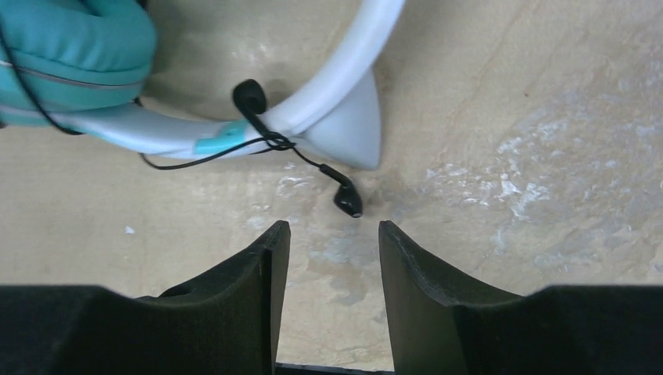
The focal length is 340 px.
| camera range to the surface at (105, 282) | 22 centimeters |
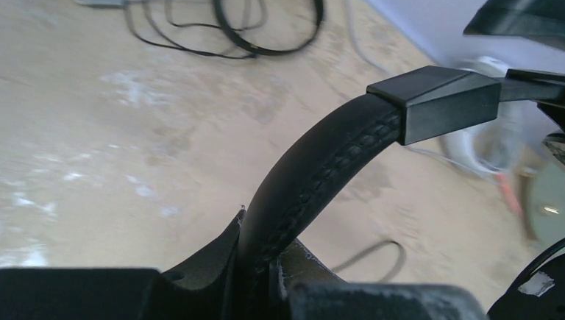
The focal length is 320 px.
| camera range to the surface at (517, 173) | 68 centimeters |
